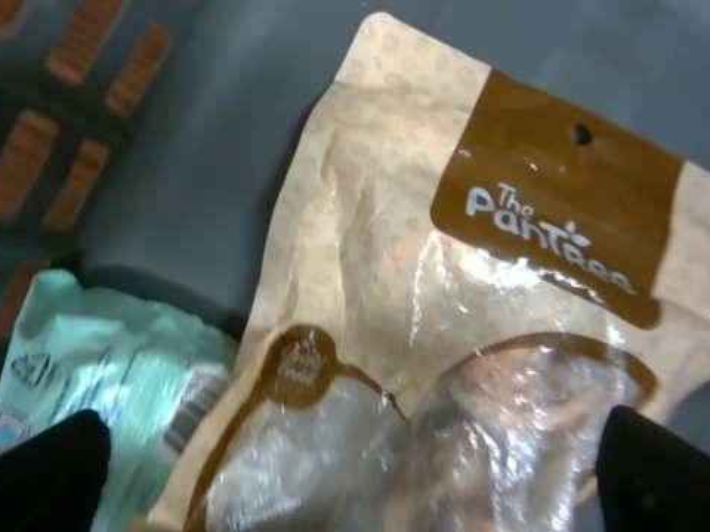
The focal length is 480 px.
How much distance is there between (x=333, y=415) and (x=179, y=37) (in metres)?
0.116

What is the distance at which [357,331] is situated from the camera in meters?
0.142

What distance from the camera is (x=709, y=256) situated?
0.153 m

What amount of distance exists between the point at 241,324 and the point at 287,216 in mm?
40

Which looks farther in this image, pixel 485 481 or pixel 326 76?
pixel 326 76

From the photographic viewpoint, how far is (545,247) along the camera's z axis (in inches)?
5.45

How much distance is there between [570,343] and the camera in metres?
0.137

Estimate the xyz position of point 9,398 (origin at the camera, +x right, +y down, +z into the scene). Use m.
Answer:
(-0.095, 0.036, 0.127)

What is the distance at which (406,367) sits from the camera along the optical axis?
0.461 feet

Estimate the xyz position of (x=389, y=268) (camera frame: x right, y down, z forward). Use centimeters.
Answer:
(1.0, 0.1, 13.5)

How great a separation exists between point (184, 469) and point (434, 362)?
0.078m

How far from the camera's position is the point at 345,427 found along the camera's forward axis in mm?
138

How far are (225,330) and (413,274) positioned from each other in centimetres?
6.5

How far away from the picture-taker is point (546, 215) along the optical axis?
0.141m

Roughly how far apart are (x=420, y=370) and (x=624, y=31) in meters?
0.129

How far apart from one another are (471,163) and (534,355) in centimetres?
5.7

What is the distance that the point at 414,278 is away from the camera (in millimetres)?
135

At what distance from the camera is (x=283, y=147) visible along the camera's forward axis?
0.154 meters

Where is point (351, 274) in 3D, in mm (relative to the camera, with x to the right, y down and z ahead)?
(-1, 2, 141)
